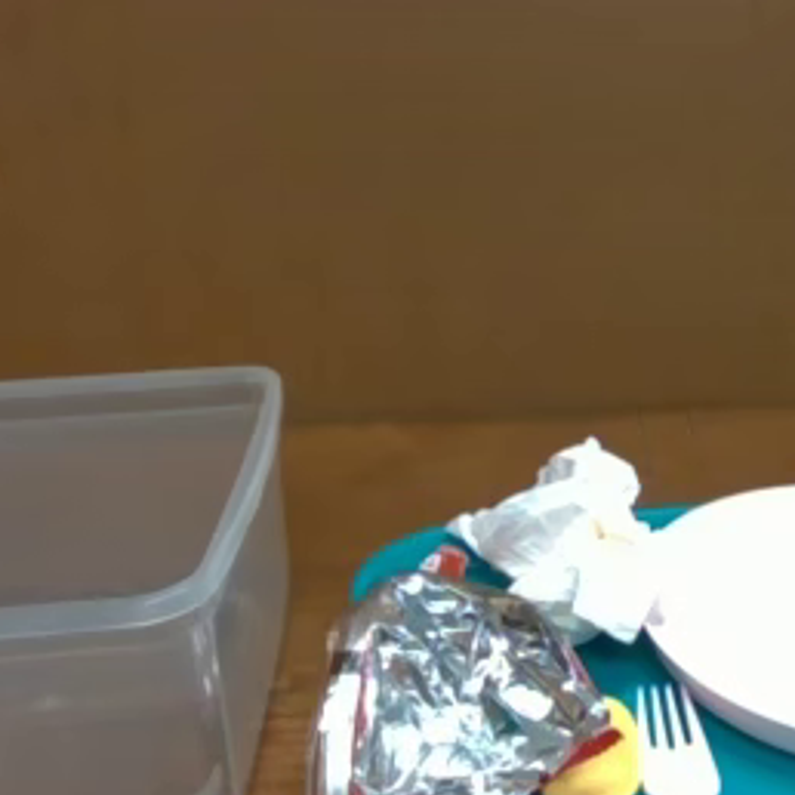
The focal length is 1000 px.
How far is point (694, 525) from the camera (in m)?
0.427
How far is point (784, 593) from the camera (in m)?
0.423
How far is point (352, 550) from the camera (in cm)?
48.3
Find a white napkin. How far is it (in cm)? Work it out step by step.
Pixel: (562, 534)
Edges: (531, 490), (652, 605)
Apparent size = sqrt((652 - 531)**2 + (605 - 490)**2) = 167 px
Real size ~ 6.6 cm
Distance = focal length * real size / apparent size = 1000 * 6.6 / 167 = 39.5 cm
